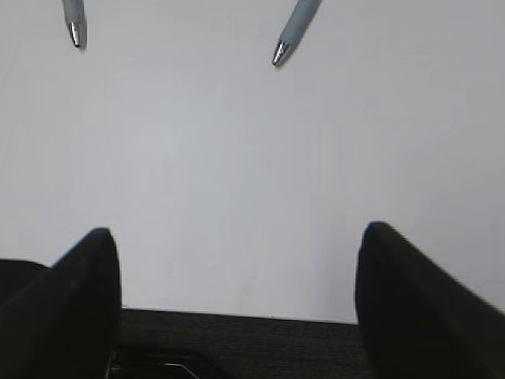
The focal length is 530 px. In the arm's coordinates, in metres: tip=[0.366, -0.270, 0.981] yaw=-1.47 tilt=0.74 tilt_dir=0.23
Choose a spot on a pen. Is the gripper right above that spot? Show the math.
Pen: at (291, 32)
Spot straight below the gripper: (271, 298)
Gap right in the image ≈ 0.018 m
Gap up in the image ≈ 0.166 m
Image right, in the arm's axes = (cos(yaw), sin(yaw)) = (cos(-1.47), sin(-1.47)) = (0.101, -0.995)
Image up, in the arm's axes = (-sin(yaw), cos(yaw)) = (0.995, 0.101)
Move = gap right · image right + gap up · image up = 0.018 · (0.101, -0.995) + 0.166 · (0.995, 0.101) = (0.167, -0.001) m
New position = tip + move = (0.366, -0.270) + (0.167, -0.001) = (0.533, -0.271) m
Distance to move = √(0.167² + (-0.001)²) = 0.167 m
Lined up (within 0.02 m)? 0.167 ≥ 0.02, so no
